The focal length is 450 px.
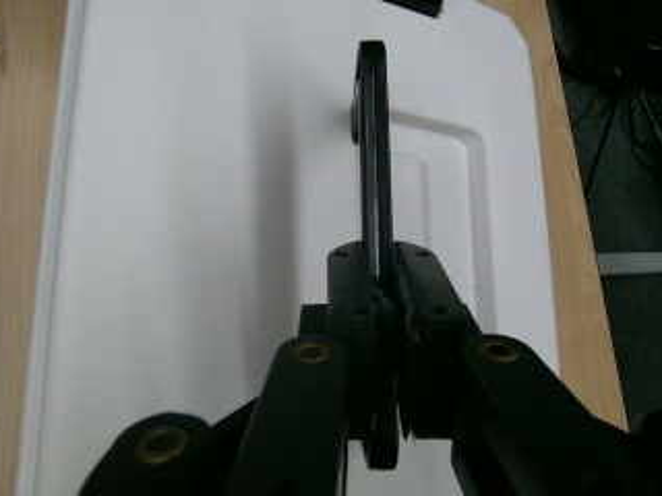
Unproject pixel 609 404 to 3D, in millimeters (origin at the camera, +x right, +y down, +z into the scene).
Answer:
(253, 142, 401)

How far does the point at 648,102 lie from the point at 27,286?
77.67 inches

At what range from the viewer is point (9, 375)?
23.8cm

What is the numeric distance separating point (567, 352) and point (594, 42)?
1464 millimetres

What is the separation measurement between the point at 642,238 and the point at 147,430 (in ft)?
5.776

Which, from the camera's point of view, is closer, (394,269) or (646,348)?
(394,269)

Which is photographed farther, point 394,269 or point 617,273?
point 617,273

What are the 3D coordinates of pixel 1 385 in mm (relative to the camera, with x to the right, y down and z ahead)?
(-172, 72, 236)

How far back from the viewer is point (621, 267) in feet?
4.506

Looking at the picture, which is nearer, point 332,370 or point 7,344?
point 332,370

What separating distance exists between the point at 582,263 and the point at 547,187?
3.15 inches

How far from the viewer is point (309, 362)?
6.8 centimetres

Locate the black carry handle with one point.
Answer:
[373,145]

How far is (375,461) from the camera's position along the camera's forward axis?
0.086 m

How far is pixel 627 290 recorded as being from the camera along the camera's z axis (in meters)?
1.396

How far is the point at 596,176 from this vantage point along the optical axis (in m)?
1.427

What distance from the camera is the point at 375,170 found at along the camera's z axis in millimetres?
115

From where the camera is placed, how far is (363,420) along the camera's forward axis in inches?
3.08
